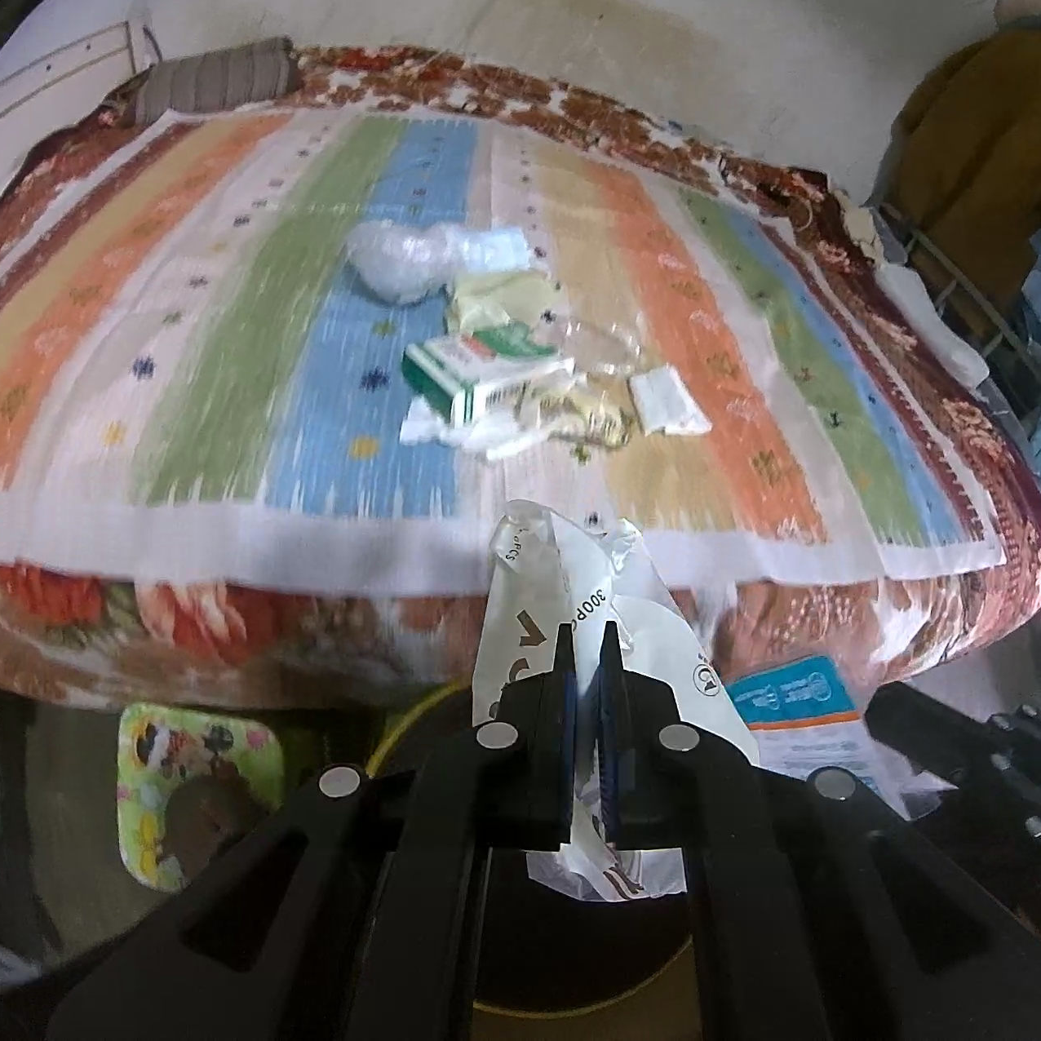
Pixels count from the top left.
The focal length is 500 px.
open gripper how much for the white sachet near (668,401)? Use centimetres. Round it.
Side to side, the width of the white sachet near (668,401) is about 5 centimetres.
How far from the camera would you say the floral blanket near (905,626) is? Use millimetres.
The distance from the camera to the floral blanket near (905,626) is 433 millimetres.
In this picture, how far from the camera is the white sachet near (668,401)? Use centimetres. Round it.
Looking through the camera, the white sachet near (668,401) is about 39 centimetres away.
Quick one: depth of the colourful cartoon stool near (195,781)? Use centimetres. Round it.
Looking through the camera, the colourful cartoon stool near (195,781) is about 33 centimetres away.
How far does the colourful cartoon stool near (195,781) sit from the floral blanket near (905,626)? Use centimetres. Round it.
The real-world distance between the floral blanket near (905,626) and the colourful cartoon stool near (195,781) is approximately 74 centimetres.
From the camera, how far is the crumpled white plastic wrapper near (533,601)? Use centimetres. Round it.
From the viewpoint of this photo, the crumpled white plastic wrapper near (533,601) is 15 centimetres away.
